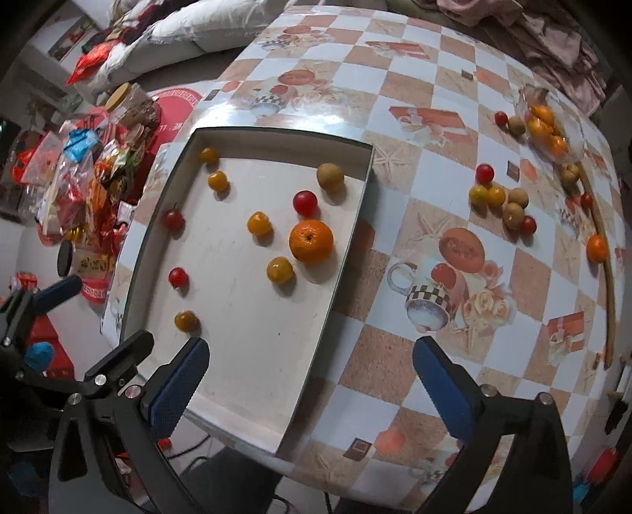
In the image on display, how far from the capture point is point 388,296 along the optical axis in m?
0.21

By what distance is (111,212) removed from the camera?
1.486 feet

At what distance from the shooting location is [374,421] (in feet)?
0.63

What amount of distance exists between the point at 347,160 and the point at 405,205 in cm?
7.1

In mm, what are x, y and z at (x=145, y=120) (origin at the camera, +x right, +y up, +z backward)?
(-508, 459, -512)

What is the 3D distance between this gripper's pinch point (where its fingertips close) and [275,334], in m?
0.09

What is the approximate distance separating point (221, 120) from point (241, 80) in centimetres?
8.7

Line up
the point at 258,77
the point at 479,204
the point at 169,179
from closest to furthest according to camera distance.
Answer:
the point at 479,204, the point at 169,179, the point at 258,77

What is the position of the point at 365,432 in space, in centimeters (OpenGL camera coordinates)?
(5.3, -15.6, -19.1)

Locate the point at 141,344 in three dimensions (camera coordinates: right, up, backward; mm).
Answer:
(-99, -44, -113)

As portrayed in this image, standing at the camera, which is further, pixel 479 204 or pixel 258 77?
pixel 258 77

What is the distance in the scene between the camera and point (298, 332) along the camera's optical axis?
0.691ft

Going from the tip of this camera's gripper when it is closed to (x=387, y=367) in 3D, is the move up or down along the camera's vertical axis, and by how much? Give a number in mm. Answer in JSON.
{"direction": "down", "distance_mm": 52}

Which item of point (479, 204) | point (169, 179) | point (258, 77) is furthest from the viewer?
point (258, 77)

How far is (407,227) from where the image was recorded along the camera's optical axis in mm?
211

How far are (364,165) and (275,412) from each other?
0.833 ft

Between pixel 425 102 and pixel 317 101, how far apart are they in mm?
135

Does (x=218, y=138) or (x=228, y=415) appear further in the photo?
(x=218, y=138)

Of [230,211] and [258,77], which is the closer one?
[230,211]

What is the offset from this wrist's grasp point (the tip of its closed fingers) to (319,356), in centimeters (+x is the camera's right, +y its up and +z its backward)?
(0.8, -4.2, -8.2)

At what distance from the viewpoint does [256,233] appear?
0.715ft

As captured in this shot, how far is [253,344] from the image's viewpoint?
0.704 ft

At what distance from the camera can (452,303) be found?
0.20 meters

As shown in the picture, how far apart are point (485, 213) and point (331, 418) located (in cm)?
25.6

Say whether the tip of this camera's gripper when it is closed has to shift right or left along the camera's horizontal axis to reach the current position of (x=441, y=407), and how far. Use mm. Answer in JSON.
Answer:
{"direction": "right", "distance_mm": 51}

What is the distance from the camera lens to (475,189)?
7.41 inches

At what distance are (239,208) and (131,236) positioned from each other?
181mm
